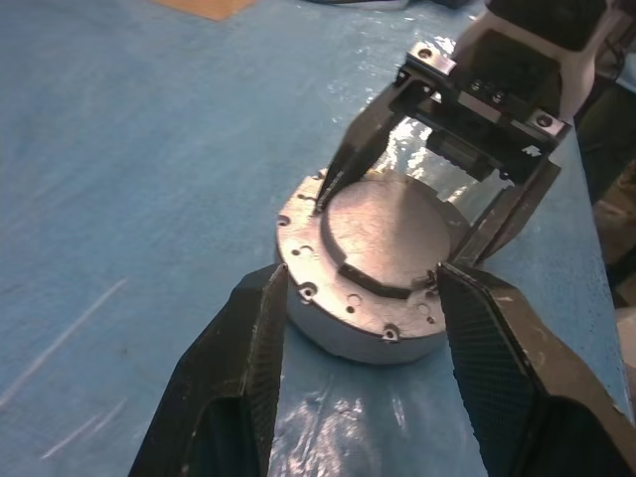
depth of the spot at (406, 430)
Depth: 0.150 m.

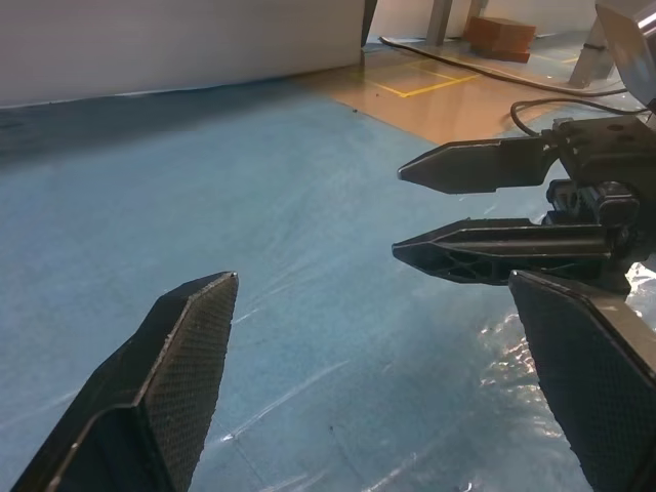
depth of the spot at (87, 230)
Depth: 0.281 m.

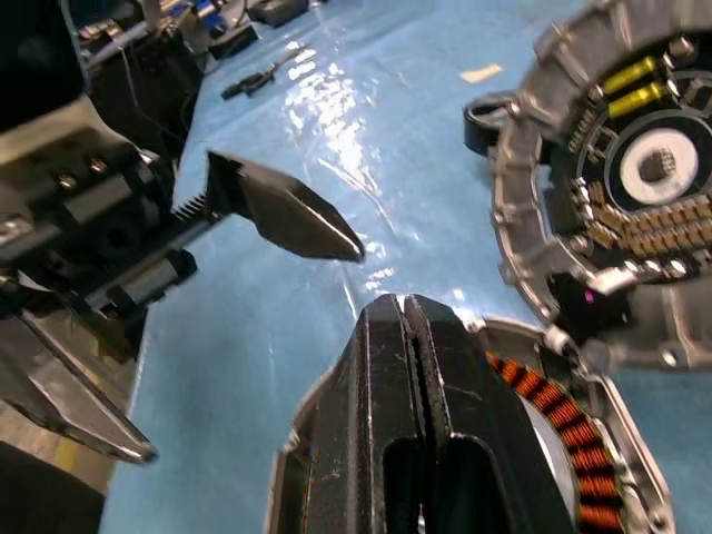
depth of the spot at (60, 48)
Depth: 0.112 m.

